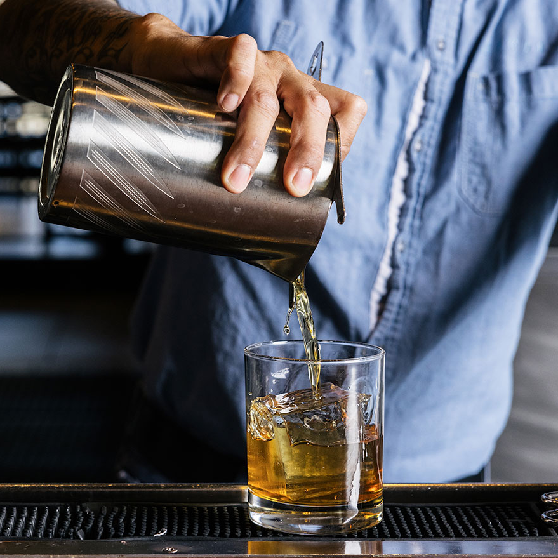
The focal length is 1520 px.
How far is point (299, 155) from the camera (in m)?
0.842
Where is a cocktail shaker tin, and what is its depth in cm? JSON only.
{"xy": [174, 173], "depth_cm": 83.7}
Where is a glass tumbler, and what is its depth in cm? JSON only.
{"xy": [315, 435], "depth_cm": 84.1}
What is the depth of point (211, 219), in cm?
84.8
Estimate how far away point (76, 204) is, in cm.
84.1
